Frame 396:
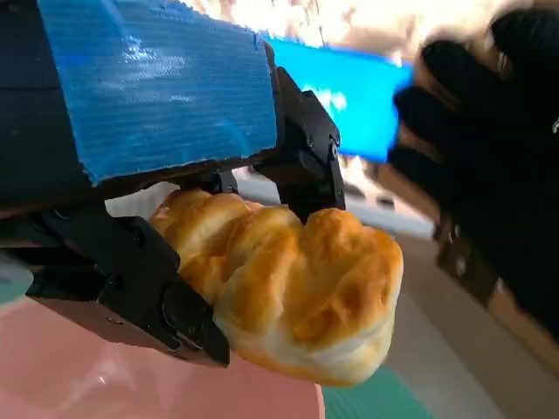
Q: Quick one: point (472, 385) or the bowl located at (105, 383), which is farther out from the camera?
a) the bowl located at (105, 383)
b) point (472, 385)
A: b)
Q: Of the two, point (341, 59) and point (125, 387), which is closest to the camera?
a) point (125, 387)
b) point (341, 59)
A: a)
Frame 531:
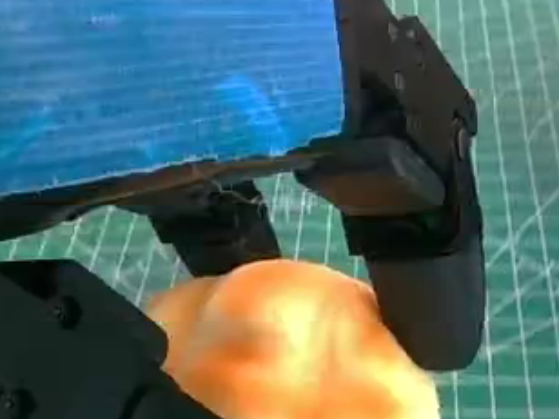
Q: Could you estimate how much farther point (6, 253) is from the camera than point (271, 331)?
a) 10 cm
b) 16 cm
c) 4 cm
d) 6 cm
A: a)
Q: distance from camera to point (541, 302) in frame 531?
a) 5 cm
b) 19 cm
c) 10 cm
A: b)
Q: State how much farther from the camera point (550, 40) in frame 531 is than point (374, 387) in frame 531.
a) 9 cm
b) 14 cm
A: b)
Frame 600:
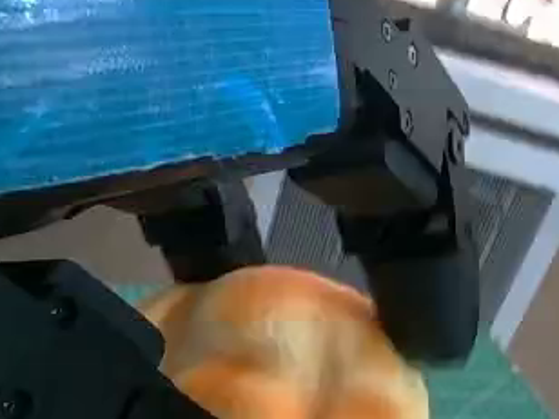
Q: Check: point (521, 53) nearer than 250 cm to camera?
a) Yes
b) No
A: a)
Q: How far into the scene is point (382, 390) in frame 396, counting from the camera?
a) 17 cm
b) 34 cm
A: b)
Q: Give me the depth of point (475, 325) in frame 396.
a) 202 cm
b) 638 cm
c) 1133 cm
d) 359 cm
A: a)
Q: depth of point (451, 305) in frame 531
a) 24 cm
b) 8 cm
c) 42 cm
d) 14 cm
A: d)
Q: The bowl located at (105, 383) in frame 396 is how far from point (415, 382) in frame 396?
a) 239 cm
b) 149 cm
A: b)
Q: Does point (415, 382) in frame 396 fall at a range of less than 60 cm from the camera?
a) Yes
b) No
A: b)
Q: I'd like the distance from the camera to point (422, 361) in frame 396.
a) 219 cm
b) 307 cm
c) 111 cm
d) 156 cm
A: d)
